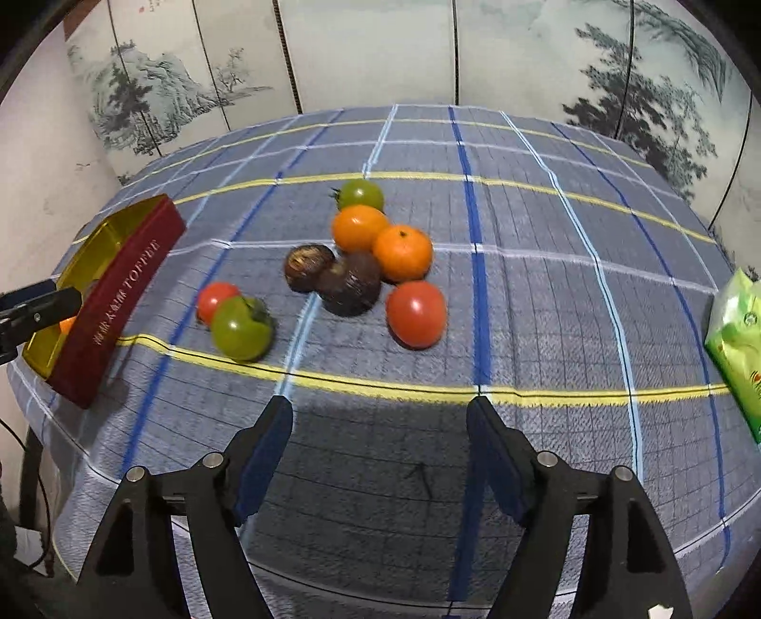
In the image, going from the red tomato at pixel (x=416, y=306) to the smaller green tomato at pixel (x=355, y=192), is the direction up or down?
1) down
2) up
2)

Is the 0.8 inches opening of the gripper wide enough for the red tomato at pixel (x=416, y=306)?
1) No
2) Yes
1)

